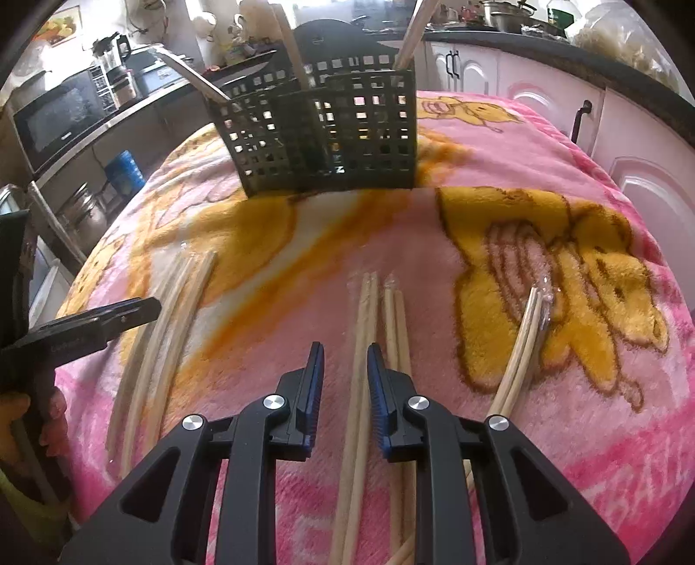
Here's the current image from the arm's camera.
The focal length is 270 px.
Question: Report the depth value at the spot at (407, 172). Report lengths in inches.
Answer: Depth: 7.9in.

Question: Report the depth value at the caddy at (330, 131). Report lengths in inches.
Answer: Depth: 7.4in.

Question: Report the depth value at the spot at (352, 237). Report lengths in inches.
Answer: Depth: 7.5in.

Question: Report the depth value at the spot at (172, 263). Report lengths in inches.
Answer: Depth: 8.5in.

